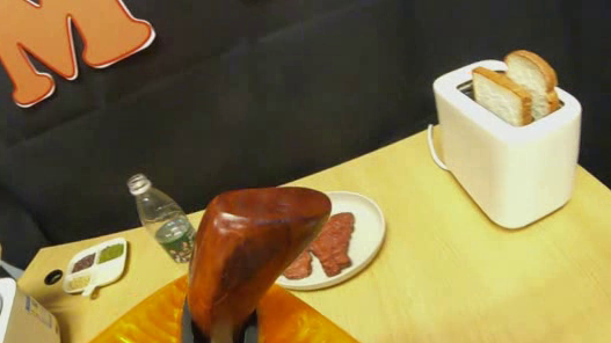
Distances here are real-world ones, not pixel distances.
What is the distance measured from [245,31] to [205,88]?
13.6 cm

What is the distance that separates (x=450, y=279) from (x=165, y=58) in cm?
58.0

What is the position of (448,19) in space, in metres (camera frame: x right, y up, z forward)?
(0.276, 0.293, 0.596)

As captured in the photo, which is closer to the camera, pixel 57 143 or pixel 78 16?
pixel 78 16

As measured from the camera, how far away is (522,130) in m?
0.323

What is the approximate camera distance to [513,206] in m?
0.374

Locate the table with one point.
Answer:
[513,334]

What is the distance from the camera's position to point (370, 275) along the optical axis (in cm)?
45.0

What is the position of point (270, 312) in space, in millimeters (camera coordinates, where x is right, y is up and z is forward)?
(-9, -54, 119)

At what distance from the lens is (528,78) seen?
0.338m

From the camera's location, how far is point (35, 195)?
73.4 centimetres

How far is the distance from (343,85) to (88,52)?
471 mm

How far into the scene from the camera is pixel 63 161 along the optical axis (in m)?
0.685

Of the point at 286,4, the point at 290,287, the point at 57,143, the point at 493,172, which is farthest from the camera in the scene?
the point at 57,143

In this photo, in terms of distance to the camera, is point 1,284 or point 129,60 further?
point 129,60

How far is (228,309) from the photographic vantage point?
0.096m

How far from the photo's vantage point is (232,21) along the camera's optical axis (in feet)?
1.838

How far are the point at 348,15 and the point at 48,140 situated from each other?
66.9 cm

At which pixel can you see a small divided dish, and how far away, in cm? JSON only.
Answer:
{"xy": [95, 261], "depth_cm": 65.8}
